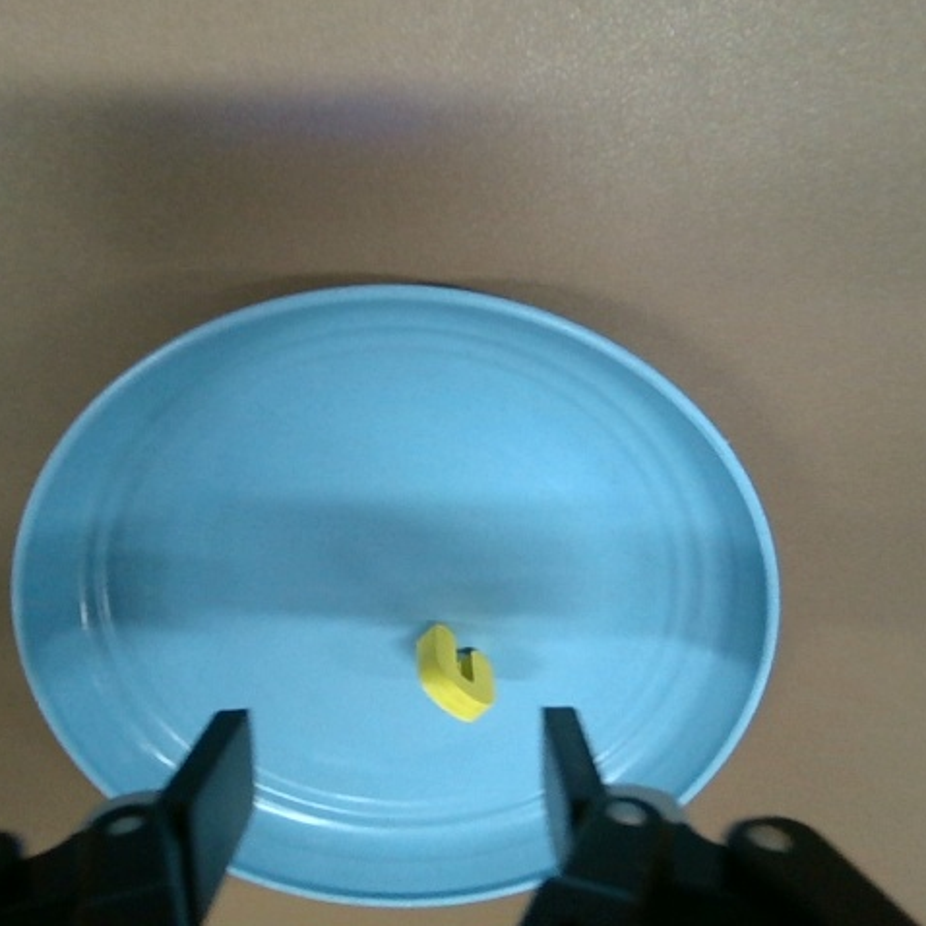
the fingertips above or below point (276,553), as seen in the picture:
Below.
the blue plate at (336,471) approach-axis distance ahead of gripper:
37 millimeters.
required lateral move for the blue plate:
Left.
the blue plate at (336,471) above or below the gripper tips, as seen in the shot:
Above.
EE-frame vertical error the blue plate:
Up 54 millimeters.
